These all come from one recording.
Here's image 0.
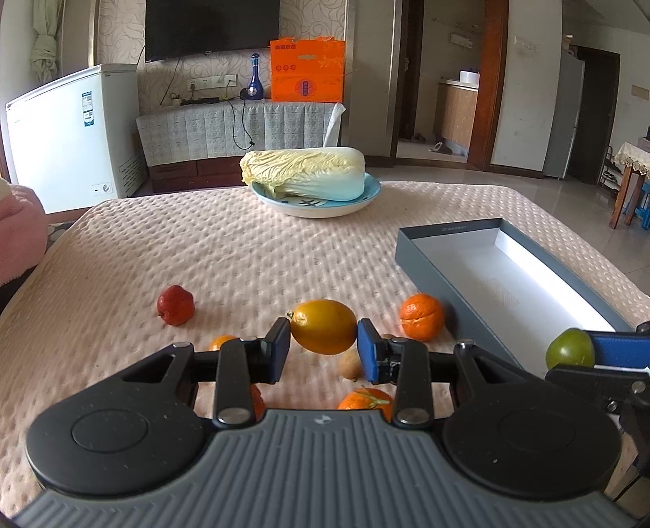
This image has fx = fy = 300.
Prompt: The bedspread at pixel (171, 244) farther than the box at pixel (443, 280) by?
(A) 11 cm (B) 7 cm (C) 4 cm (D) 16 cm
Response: (A)

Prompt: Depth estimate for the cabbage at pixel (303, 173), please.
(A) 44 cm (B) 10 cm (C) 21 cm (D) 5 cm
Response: (A)

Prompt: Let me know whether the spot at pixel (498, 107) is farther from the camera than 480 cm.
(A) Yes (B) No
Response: (B)

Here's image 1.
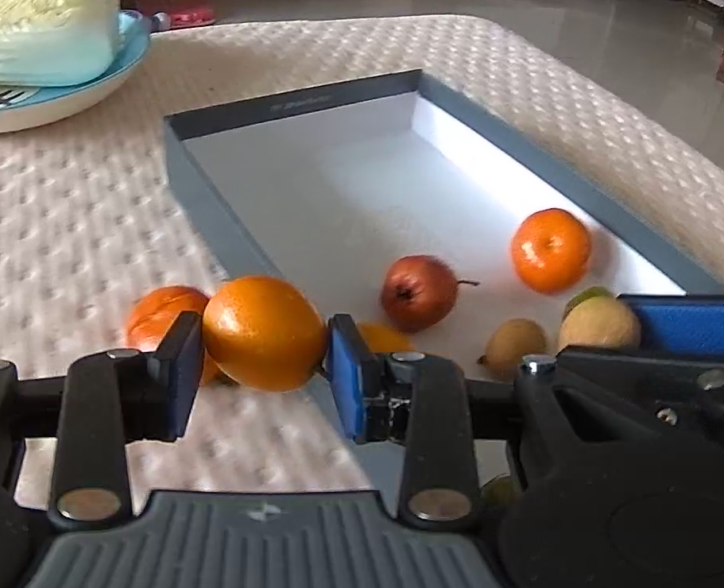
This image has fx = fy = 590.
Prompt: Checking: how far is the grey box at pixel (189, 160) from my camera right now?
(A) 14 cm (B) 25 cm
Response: (B)

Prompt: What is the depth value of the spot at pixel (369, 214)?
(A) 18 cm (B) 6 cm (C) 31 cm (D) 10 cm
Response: (C)

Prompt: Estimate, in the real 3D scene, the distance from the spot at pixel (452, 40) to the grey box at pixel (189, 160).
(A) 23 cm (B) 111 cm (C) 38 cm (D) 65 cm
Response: (C)

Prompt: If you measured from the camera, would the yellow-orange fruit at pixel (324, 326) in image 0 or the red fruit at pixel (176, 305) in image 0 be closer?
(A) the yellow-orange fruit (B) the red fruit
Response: (A)

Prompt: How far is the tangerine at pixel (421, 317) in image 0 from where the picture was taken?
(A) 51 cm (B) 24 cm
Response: (B)

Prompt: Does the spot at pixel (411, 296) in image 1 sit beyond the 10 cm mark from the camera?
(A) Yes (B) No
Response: (A)

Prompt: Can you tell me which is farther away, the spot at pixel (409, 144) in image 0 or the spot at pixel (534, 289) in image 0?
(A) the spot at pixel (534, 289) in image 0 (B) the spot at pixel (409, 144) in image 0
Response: (B)

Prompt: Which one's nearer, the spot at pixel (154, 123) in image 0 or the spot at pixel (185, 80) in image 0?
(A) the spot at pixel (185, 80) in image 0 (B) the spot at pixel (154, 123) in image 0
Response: (B)

